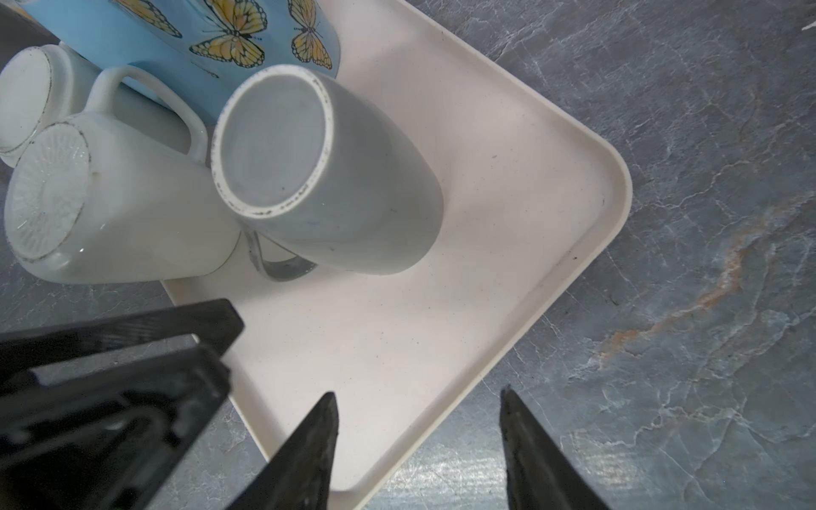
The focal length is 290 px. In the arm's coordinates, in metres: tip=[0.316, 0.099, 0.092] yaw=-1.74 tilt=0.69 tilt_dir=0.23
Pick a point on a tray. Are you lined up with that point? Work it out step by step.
Tray: at (398, 341)
Going straight down, the gripper lands at: (455, 362)
Offset right in the image ~ -0.036 m
Offset up in the image ~ 0.009 m
Image right, in the arm's axes = (cos(yaw), sin(yaw)) = (cos(-1.74), sin(-1.74)) = (-0.168, -0.986)
Image up, in the arm's axes = (-sin(yaw), cos(yaw)) = (0.986, -0.168)
Move = offset right * image right + offset up * image up = -0.036 * (-0.168, -0.986) + 0.009 * (0.986, -0.168) = (0.015, 0.034) m
New position = tip + move = (0.316, 0.099) + (0.015, 0.034) = (0.331, 0.133) m
Distance to move = sqrt(0.015**2 + 0.034**2) = 0.037 m
Lined up (within 0.02 m)? 0.037 >= 0.02, so no
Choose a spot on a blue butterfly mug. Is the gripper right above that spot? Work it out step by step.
Blue butterfly mug: at (202, 45)
Going straight down, the gripper lands at: (455, 362)
Offset right in the image ~ -0.119 m
Offset up in the image ~ 0.157 m
Image right, in the arm's axes = (cos(yaw), sin(yaw)) = (cos(-1.74), sin(-1.74)) = (-0.168, -0.986)
Image up, in the arm's axes = (-sin(yaw), cos(yaw)) = (0.986, -0.168)
Move = offset right * image right + offset up * image up = -0.119 * (-0.168, -0.986) + 0.157 * (0.986, -0.168) = (0.175, 0.091) m
New position = tip + move = (0.316, 0.099) + (0.175, 0.091) = (0.491, 0.190) m
Distance to move = sqrt(0.175**2 + 0.091**2) = 0.197 m
Lined up (within 0.02 m)? 0.197 >= 0.02, so no
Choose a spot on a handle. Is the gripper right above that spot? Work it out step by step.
Handle: at (100, 98)
Going straight down, the gripper lands at: (455, 362)
Offset right in the image ~ -0.195 m
Offset up in the image ~ 0.141 m
Image right, in the arm's axes = (cos(yaw), sin(yaw)) = (cos(-1.74), sin(-1.74)) = (-0.168, -0.986)
Image up, in the arm's axes = (-sin(yaw), cos(yaw)) = (0.986, -0.168)
Move = offset right * image right + offset up * image up = -0.195 * (-0.168, -0.986) + 0.141 * (0.986, -0.168) = (0.172, 0.169) m
New position = tip + move = (0.316, 0.099) + (0.172, 0.169) = (0.488, 0.268) m
Distance to move = sqrt(0.172**2 + 0.169**2) = 0.241 m
Lined up (within 0.02 m)? 0.241 >= 0.02, so no
